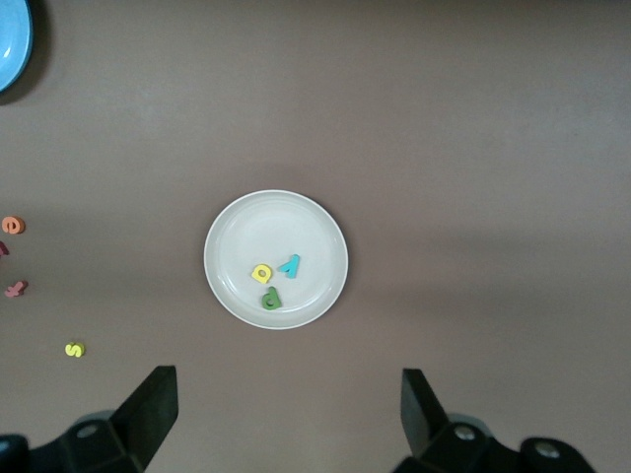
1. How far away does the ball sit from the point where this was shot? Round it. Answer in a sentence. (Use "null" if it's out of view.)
null
2. Find a beige plate. Give the pixel, then the depth in inches. (Use "null" if it's out of view.)
(238, 237), 21 inches
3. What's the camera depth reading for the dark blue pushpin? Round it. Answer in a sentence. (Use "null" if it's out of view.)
null
4. Range to the spot at (517, 114)? Round it. Answer in a sentence.
The range from the camera to the spot at (517, 114) is 20 inches.
